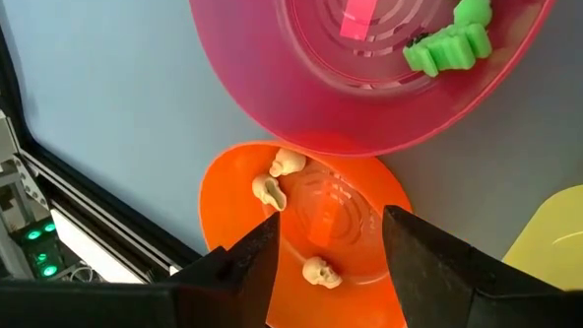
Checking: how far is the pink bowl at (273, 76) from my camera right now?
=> 146 mm.
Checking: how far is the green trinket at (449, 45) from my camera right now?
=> 97 mm.
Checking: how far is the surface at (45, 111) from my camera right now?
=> 354 mm.
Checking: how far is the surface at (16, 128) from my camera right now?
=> 382 mm.
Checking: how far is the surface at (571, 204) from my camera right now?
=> 118 mm.
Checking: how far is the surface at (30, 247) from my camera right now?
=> 2929 mm.
